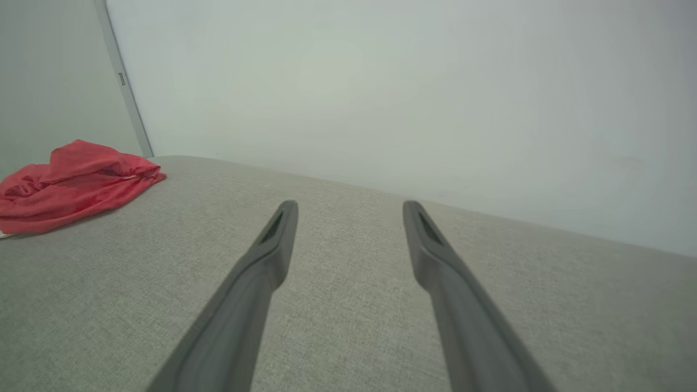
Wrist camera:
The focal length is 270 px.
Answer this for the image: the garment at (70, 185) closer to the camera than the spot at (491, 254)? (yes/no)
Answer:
no
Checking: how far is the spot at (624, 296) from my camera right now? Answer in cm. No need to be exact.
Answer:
Looks like 23 cm.
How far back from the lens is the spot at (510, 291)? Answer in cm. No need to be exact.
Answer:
The spot at (510, 291) sits about 24 cm away.
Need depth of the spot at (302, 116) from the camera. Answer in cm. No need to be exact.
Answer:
Estimated at 62 cm.
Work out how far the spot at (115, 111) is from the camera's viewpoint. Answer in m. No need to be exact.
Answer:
Around 0.82 m.
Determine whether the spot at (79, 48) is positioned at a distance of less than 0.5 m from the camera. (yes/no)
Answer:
no
